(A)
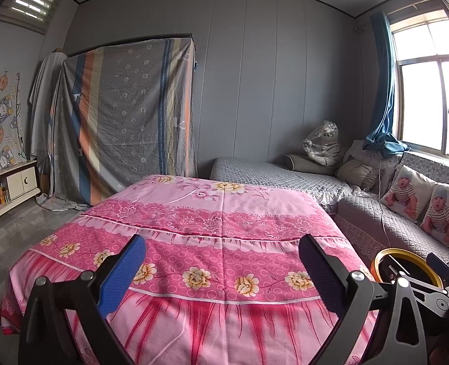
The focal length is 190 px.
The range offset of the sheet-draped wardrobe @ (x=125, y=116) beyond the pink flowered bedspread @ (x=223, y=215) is 3.0 ft.
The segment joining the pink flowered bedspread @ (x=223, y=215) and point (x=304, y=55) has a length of 7.7 ft.
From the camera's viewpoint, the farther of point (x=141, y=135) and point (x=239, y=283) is point (x=141, y=135).
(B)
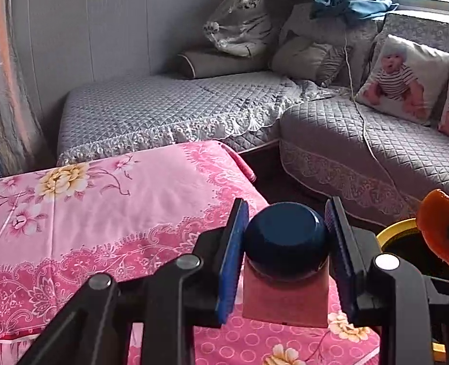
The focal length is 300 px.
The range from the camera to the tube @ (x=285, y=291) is 0.4 ft.
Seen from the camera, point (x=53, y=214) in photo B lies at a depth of 1.6 ft.
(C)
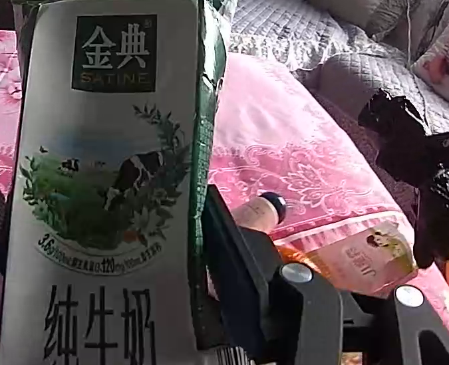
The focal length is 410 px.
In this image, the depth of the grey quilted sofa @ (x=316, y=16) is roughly 5.4 ft.
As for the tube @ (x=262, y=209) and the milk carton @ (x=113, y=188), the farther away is the tube.
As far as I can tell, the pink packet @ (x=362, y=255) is 1.1 ft from the camera.
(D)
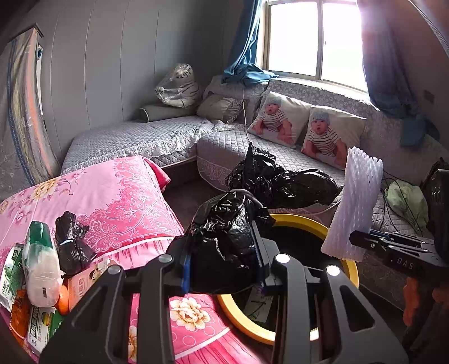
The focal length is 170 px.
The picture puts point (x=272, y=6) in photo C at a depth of 5.2 ft.
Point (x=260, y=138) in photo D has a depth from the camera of 3.8 ft.
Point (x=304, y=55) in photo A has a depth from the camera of 5.9 ft.
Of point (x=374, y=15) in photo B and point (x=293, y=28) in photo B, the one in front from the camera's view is point (x=374, y=15) in photo B.
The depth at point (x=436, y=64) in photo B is 3.2 ft.
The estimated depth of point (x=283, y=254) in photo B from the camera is 0.3 ft.
